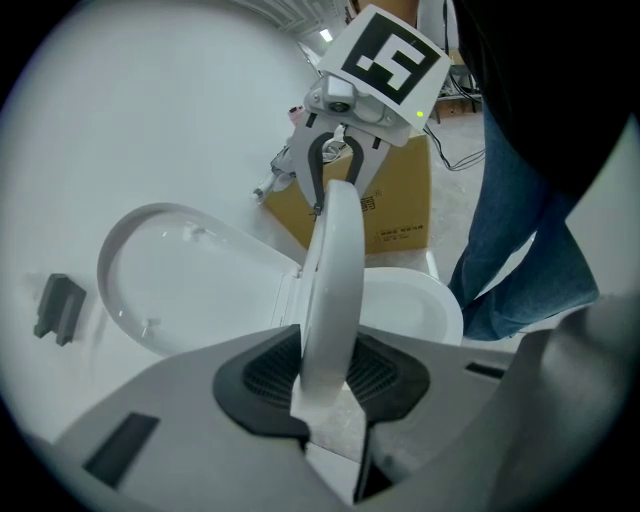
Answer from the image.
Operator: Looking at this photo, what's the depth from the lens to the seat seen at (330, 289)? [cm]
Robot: 7.1
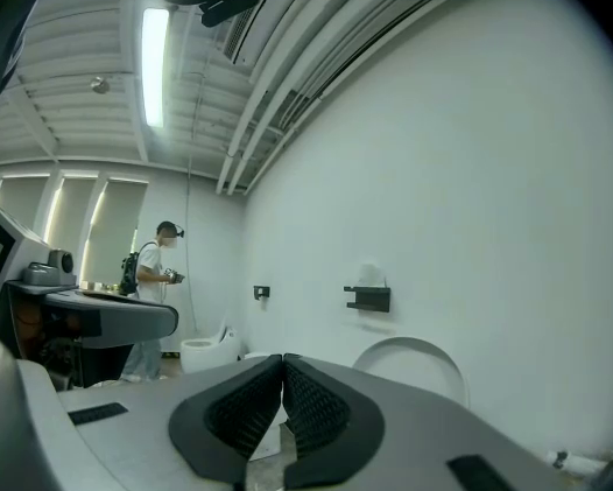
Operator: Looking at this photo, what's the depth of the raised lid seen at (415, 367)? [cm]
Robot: 36.6
